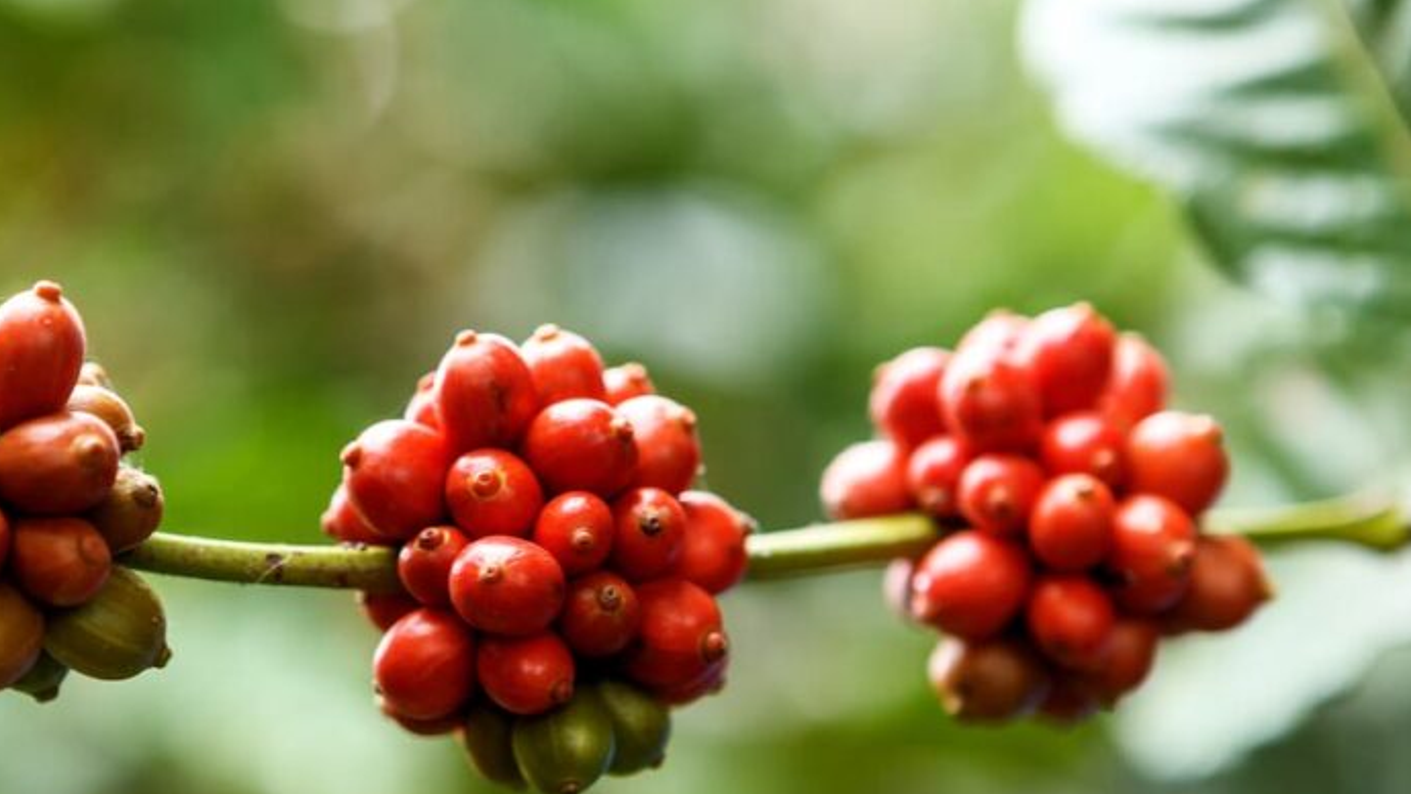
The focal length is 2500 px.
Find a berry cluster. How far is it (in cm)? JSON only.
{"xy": [544, 557], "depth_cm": 25.2}
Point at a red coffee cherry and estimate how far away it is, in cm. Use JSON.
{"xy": [29, 357], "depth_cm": 23.8}
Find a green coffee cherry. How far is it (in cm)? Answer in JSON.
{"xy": [113, 631], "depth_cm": 24.2}
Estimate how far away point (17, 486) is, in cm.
23.7
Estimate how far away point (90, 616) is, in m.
0.243
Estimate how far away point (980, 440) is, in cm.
29.9
